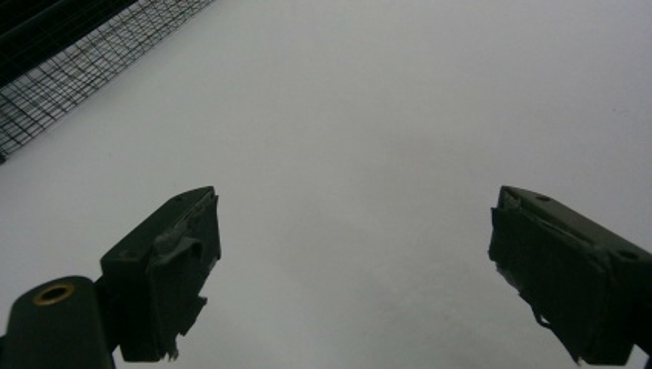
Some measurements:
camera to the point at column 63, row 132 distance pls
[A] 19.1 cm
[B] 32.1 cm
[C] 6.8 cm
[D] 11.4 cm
[B] 32.1 cm
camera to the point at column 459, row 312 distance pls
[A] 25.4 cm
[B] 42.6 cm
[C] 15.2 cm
[C] 15.2 cm
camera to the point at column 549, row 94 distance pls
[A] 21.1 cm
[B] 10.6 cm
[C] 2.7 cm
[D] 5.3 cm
[A] 21.1 cm
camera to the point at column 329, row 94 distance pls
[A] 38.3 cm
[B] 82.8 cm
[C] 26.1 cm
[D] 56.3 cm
[C] 26.1 cm
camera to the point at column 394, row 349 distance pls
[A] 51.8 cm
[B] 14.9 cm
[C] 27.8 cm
[B] 14.9 cm
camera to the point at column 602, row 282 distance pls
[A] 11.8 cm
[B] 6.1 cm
[B] 6.1 cm
